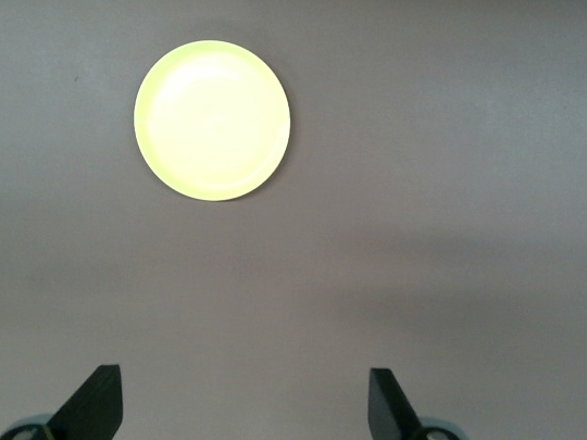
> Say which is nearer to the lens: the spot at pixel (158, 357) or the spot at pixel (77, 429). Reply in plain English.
The spot at pixel (77, 429).
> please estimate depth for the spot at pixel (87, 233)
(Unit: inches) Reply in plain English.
It's about 21.0 in away.
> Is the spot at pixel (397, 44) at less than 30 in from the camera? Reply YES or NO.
YES
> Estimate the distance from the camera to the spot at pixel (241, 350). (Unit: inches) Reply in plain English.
22.3 in.
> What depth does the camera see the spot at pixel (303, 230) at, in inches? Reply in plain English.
About 21.3 in.
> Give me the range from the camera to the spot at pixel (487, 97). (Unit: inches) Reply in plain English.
The depth is 20.4 in.
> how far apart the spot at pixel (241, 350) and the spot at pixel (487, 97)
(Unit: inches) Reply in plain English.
Around 17.7 in, point to point.
